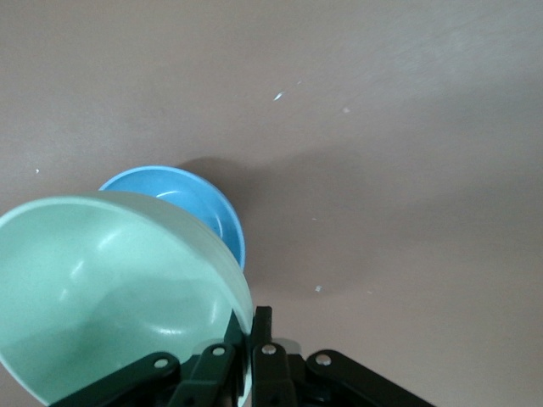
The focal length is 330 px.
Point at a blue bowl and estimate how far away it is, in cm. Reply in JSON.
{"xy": [199, 208], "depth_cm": 28.6}
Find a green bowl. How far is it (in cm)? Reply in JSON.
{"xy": [111, 289], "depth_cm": 17.7}
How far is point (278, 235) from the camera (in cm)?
30.7
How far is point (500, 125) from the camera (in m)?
0.271
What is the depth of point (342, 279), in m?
0.313
